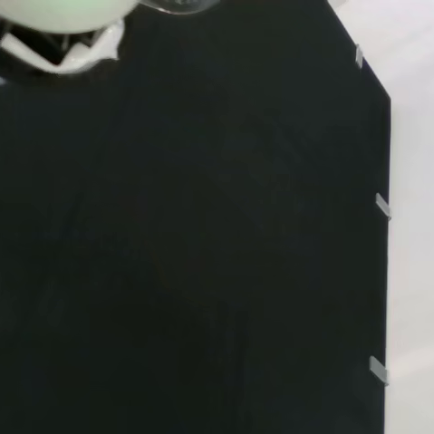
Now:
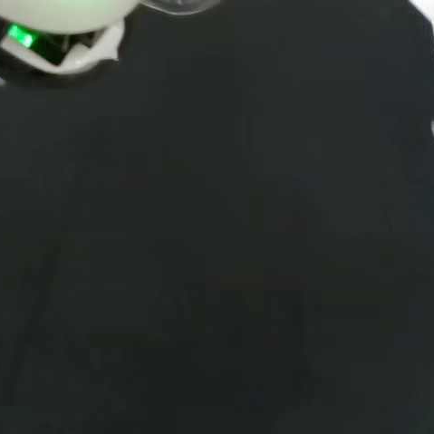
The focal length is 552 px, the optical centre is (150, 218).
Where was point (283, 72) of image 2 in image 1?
[262, 131]
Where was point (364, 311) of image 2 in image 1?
[295, 359]
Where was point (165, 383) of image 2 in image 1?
[122, 400]
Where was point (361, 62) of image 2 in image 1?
[328, 133]
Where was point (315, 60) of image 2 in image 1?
[291, 124]
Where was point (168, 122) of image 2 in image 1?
[161, 161]
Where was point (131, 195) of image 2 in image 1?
[120, 223]
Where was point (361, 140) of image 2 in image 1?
[317, 204]
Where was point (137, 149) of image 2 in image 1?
[131, 181]
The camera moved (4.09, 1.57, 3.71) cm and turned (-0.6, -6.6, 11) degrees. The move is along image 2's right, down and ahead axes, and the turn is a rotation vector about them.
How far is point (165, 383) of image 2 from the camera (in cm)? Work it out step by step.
Match in image 1: (122, 400)
Lens distortion: small
Corrected for the turn = (122, 400) rotated by (0.6, 6.6, -11) degrees = (220, 390)
Parallax in x = 220 − 165 = 55 px
Pixels from centre = 220 − 150 = 70 px
Depth = (focal length × move right − pixels from centre × move ahead) ÷ parallax = (552 × 4.09 − 70 × 3.71) ÷ 55 = (2257.68 − 259.7) ÷ 55 = 1997.98 ÷ 55 = 36.3 cm
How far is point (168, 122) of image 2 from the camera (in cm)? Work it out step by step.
Match in image 1: (161, 161)
Lens distortion: small
Corrected for the turn = (161, 161) rotated by (0.6, 6.6, -11) degrees = (213, 148)
Parallax in x = 213 − 168 = 45 px
Pixels from centre = 213 − 150 = 63 px
Depth = (focal length × move right − pixels from centre × move ahead) ÷ parallax = (552 × 4.09 − 63 × 3.71) ÷ 45 = (2257.68 − 233.73) ÷ 45 = 2023.95 ÷ 45 = 45.0 cm
